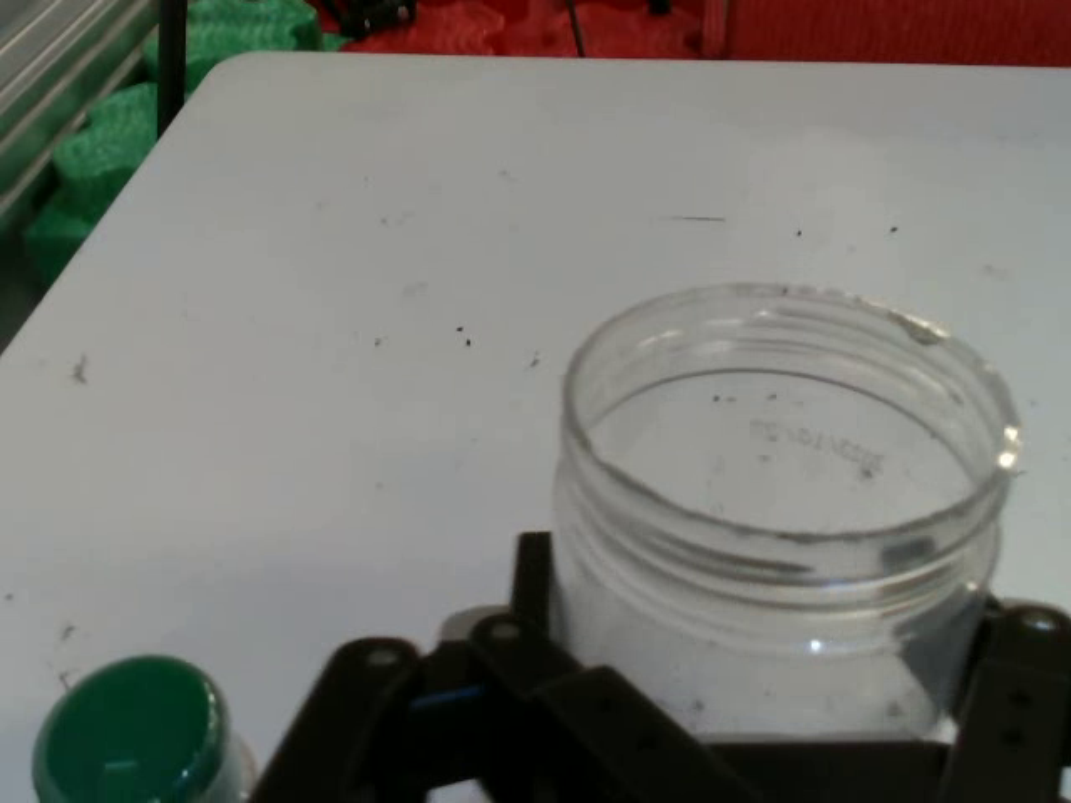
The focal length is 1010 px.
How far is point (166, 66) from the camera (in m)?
0.633
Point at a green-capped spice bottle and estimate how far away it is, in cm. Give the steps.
Pixel: (131, 736)
Edges: (40, 728), (230, 728)
Size in pixels = 230 − 40 = 190 px
Actual size ≈ 3.6 cm
Depth = focal length × actual size ÷ size in pixels = 1010 × 3.6 ÷ 190 = 19.1 cm
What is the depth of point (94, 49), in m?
0.748
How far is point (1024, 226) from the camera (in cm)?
48.6
